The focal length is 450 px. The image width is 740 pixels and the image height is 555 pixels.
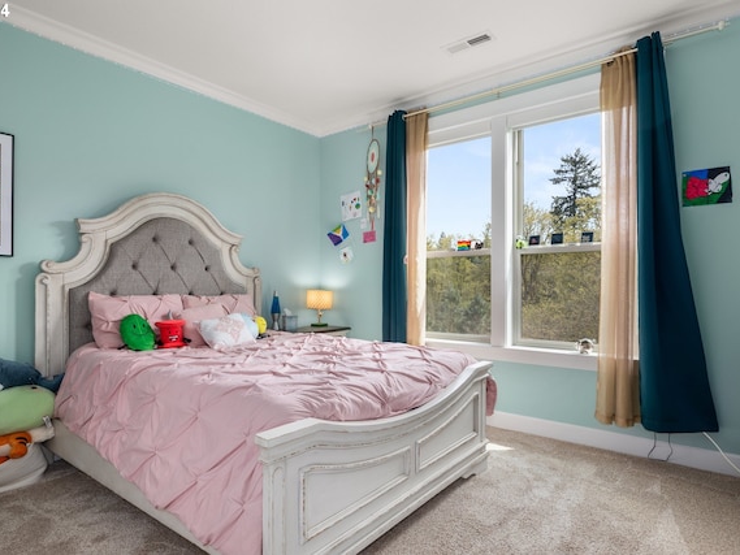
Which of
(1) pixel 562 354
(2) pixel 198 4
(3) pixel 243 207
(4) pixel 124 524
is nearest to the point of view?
(4) pixel 124 524

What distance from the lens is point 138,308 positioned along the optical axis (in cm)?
280

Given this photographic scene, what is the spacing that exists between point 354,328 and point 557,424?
6.37 feet

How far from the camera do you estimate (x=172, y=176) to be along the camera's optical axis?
3.35 meters

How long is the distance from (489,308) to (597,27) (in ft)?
6.57

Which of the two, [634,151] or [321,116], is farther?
[321,116]

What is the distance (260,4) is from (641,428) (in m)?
3.39

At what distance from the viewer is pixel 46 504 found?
2.11 meters

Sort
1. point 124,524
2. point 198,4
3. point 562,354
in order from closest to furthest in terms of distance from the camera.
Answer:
point 124,524 < point 198,4 < point 562,354

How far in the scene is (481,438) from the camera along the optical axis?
2.51 metres

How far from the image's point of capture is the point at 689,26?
2641 millimetres

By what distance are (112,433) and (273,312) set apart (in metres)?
1.95

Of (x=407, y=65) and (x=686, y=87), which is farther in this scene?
(x=407, y=65)

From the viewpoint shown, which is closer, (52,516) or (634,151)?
(52,516)

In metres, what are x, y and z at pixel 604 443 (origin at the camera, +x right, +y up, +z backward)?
(1.52, -1.08, -2.92)

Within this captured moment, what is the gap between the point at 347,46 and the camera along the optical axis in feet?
9.78

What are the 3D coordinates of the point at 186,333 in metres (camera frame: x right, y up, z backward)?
(-1.17, -0.36, -2.84)

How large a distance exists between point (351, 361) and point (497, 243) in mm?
1719

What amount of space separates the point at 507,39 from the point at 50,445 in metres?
3.72

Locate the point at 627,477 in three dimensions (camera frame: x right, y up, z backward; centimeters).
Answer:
(143, -111, -249)

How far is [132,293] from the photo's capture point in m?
2.96

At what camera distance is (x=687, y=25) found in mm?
2647

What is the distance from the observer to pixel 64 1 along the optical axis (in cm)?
247
